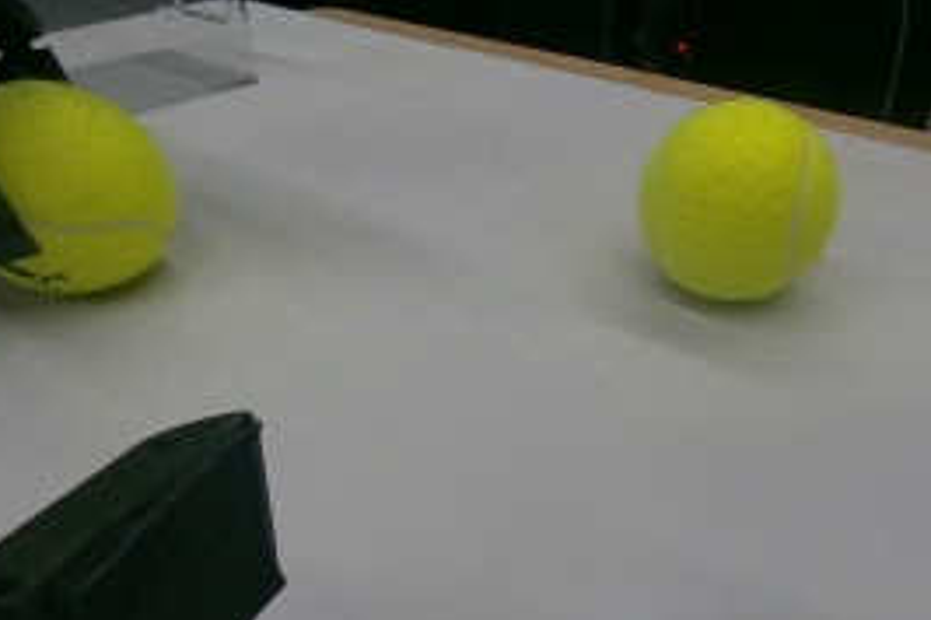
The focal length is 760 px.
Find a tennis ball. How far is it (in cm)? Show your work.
Location: (736, 194)
Endpoints: (638, 199), (838, 199)
Span in the image = 838 - 638 = 200 px
True span ~ 6.3 cm
Depth = focal length * true span / span in the image = 760 * 6.3 / 200 = 23.9 cm
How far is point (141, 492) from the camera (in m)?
0.069
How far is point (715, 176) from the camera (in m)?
0.230
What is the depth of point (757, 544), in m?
0.186
